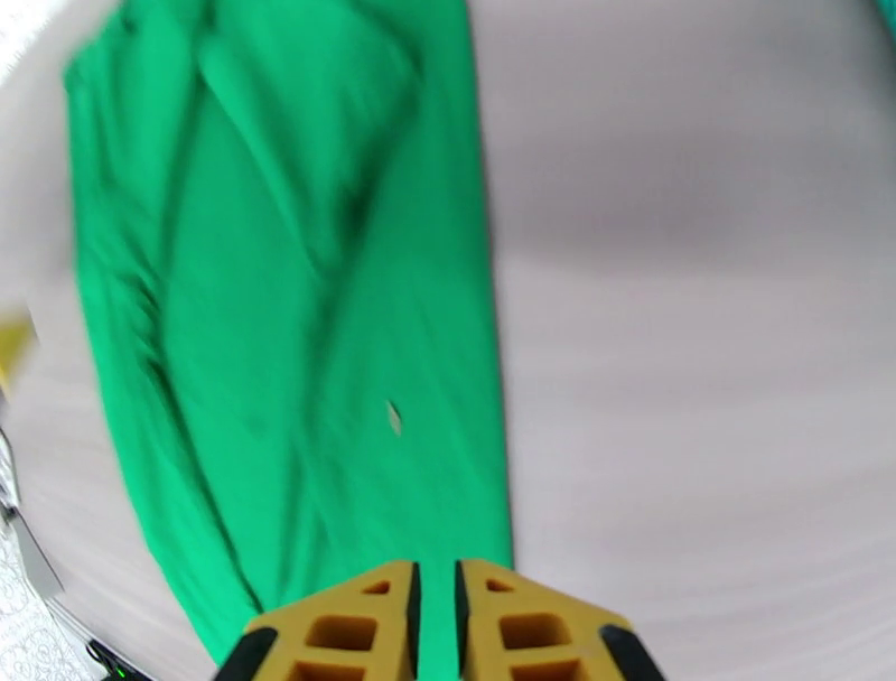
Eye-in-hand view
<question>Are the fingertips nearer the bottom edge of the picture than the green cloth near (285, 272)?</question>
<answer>yes</answer>
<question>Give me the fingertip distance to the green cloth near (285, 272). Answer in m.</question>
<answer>0.136</answer>
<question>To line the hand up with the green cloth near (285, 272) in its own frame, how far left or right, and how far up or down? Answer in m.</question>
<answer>0.066 to the left; 0.028 up</answer>
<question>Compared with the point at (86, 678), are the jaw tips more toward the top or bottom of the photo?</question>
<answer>top</answer>
